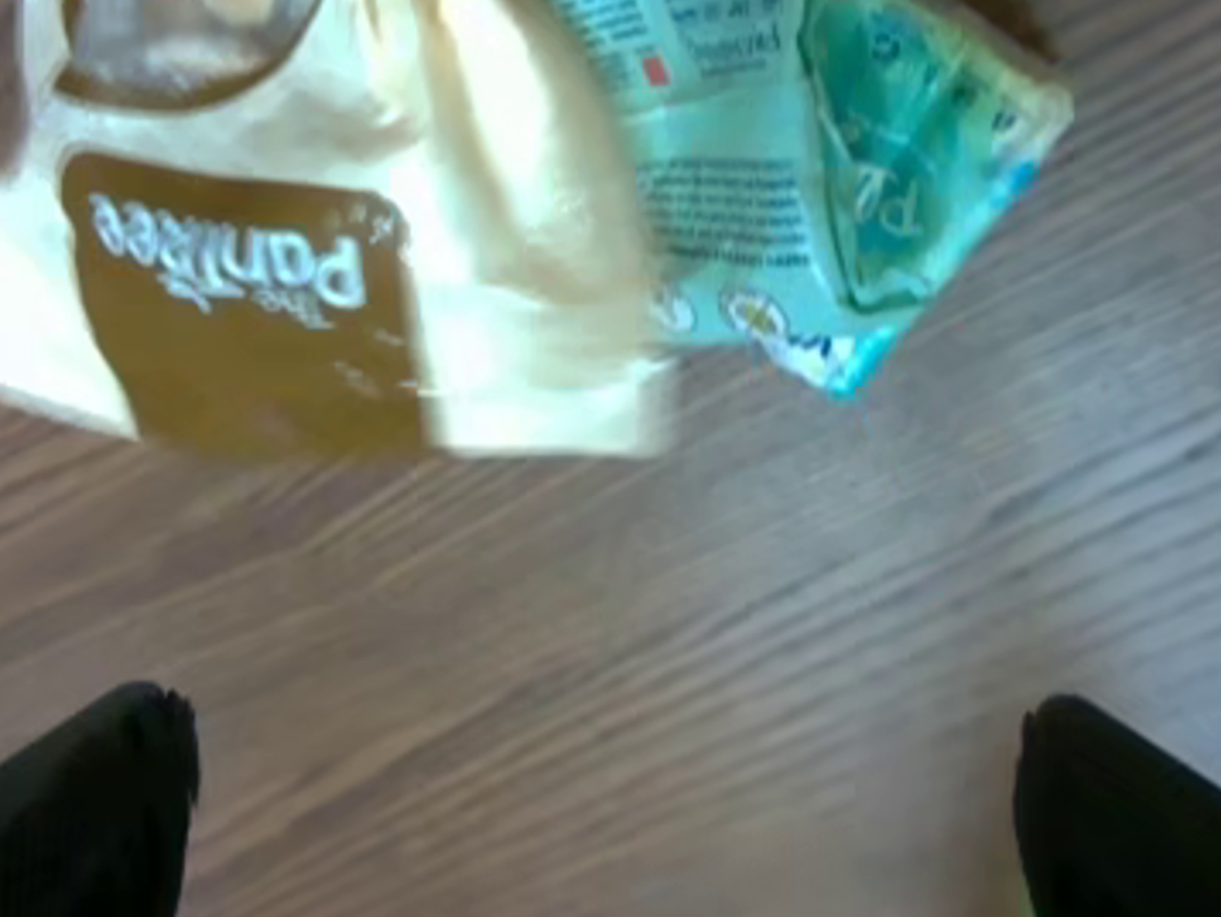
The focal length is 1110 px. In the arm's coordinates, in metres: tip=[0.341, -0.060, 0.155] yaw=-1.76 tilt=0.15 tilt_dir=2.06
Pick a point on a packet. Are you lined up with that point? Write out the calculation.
Packet: pixel (846, 121)
Spot straight below the gripper: (709, 188)
Offset right in the picture ≈ 0.024 m
Offset up in the picture ≈ 0.014 m
Picture right, in the arm's axes = (cos(yaw), sin(yaw)) = (cos(-1.76), sin(-1.76)) = (-0.188, -0.982)
Picture up, in the arm's axes = (-sin(yaw), cos(yaw)) = (0.982, -0.188)
Move = offset right * picture right + offset up * picture up = 0.024 * (-0.188, -0.982) + 0.014 * (0.982, -0.188) = (0.009, -0.026) m
Goal = tip + move = (0.341, -0.060) + (0.009, -0.026) = (0.350, -0.086) m
Length of the move = sqrt(0.009^2 + (-0.026)^2) = 0.028 m
Lined up (within 0.02 m)? 0.028 >= 0.02, so no
